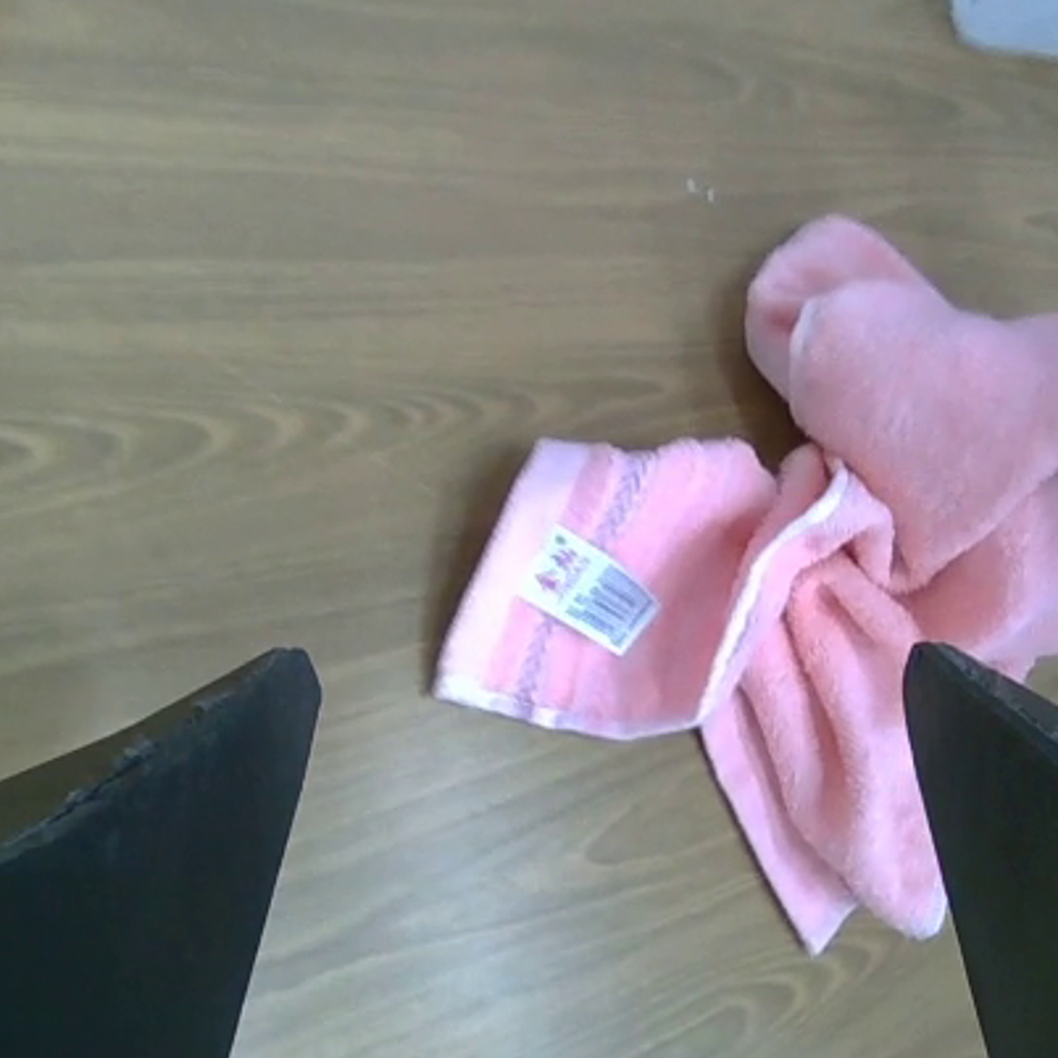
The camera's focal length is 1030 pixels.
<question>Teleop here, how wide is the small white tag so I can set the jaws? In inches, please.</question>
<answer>It measures about 1.1 inches.</answer>
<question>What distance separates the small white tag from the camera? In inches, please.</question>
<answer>The small white tag sits about 13.6 inches away.</answer>
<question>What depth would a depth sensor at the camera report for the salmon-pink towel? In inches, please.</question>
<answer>About 14.8 inches.</answer>
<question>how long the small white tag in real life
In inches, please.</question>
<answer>Around 1.8 inches long.</answer>
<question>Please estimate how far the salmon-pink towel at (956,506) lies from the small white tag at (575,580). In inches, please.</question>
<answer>It comes to 5.7 inches.</answer>
